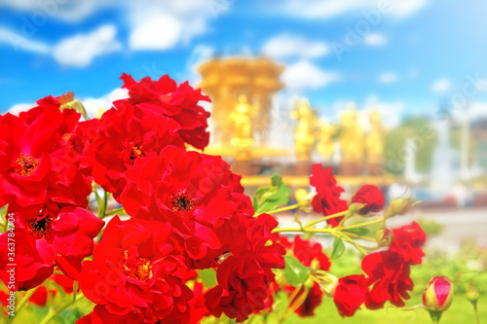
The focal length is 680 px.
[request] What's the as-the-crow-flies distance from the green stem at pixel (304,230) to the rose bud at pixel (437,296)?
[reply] They're about 9.6 cm apart.
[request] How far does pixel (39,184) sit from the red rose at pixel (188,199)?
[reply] Around 9.1 cm, point to point.
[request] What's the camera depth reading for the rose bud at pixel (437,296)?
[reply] Around 43.8 cm.
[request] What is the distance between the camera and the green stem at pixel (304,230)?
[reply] I'd say 43.6 cm.
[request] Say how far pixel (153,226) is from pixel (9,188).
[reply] Roughly 9.1 cm.
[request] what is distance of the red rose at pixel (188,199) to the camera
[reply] Somewhere near 41.3 cm.
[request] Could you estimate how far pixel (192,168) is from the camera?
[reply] Roughly 41.3 cm.
